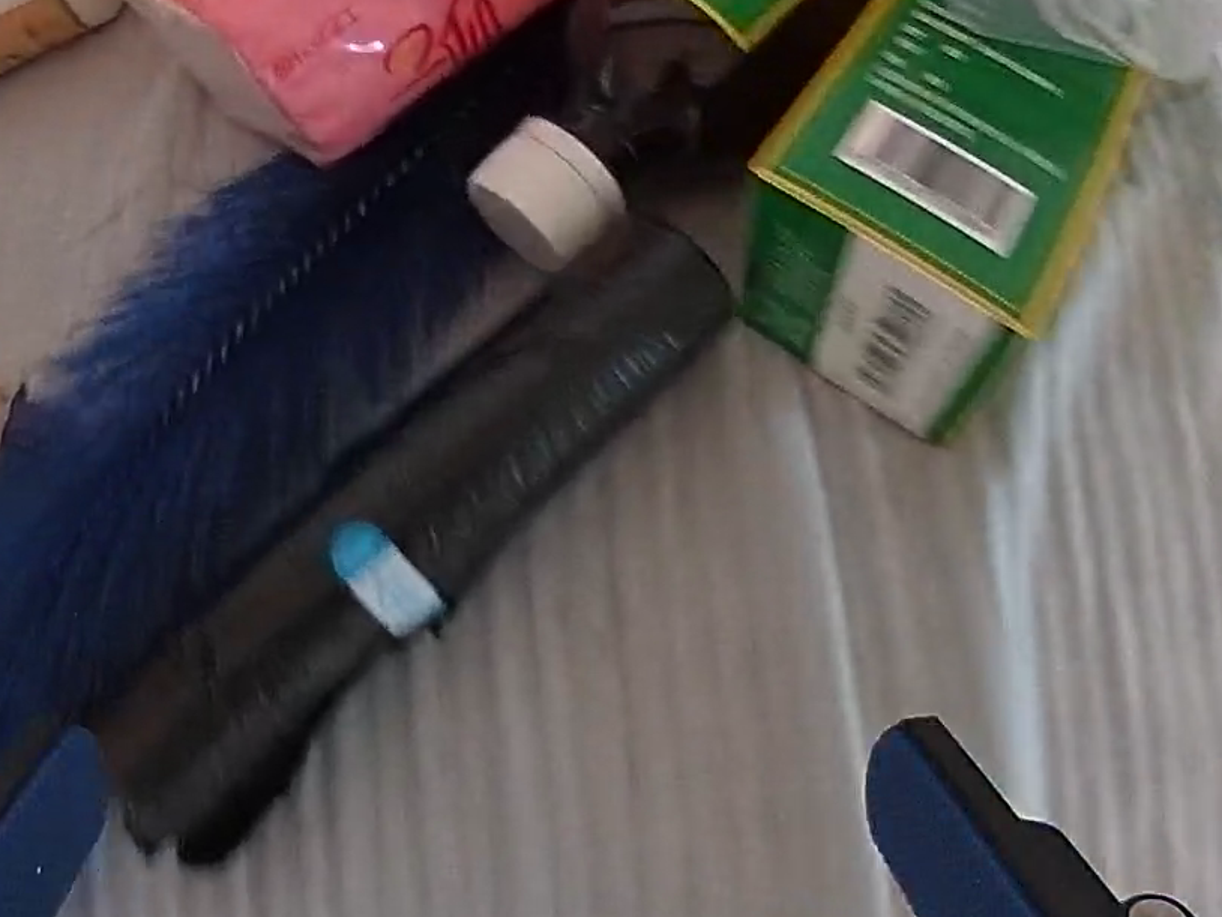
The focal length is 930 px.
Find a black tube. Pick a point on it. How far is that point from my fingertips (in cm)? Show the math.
Where the fingertips would meet: at (501, 696), depth ≈ 12.9 cm
Black tube: at (433, 541), depth ≈ 15.6 cm
Forward = object depth − fingertip depth = 15.6 − 12.9 = 2.7 cm
Right of the fingertips ≈ -1.1 cm
Down from the fingertips ≈ -2.0 cm
Total distance = √(forward² + right² + down²) = √(2.7² + (-1.1)² + (-2.0)²) = 3.5 cm
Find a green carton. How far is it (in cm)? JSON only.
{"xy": [936, 210], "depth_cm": 13.4}
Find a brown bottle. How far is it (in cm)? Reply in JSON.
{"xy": [733, 15], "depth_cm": 16.0}
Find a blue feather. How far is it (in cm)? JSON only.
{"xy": [192, 405], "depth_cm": 18.2}
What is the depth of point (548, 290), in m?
0.170
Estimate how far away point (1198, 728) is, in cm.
14.1
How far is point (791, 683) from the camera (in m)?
0.163
